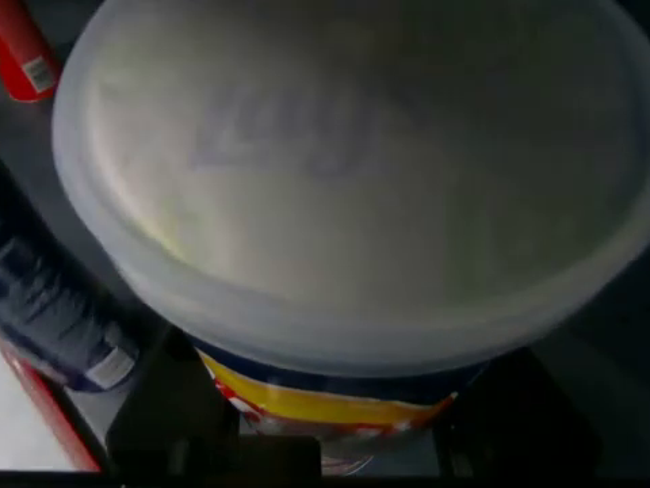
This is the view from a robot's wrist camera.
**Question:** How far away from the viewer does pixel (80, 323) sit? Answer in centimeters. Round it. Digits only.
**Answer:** 23

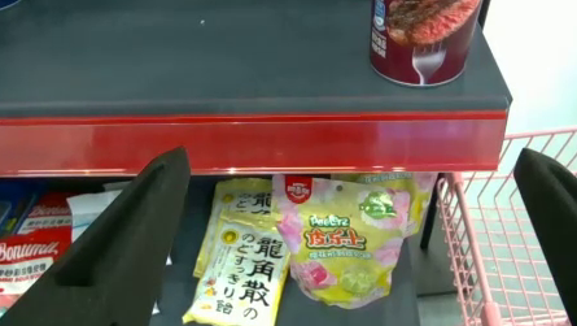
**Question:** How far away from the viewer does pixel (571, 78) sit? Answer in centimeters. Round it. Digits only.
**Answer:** 178

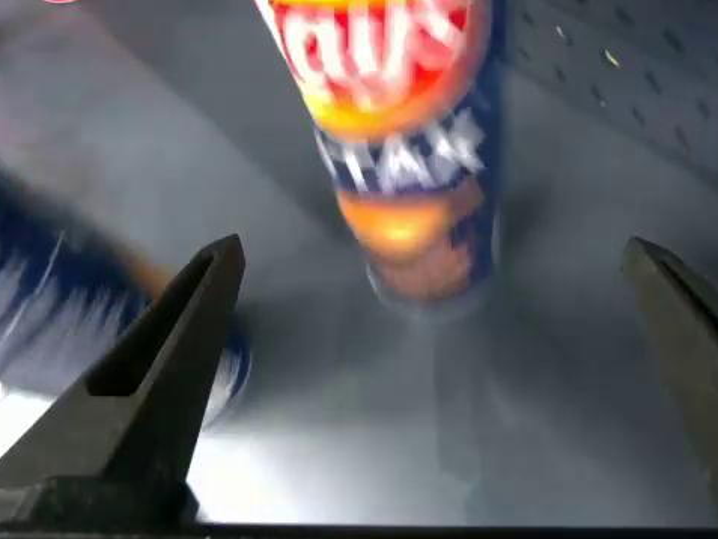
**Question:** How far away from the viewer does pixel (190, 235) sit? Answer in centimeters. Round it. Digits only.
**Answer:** 29

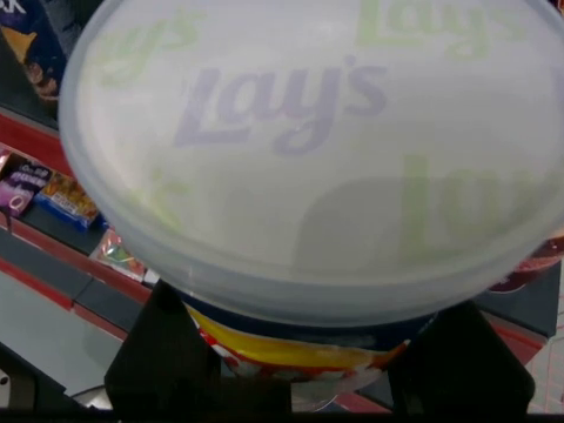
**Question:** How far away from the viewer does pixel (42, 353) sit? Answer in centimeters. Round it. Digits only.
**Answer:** 111

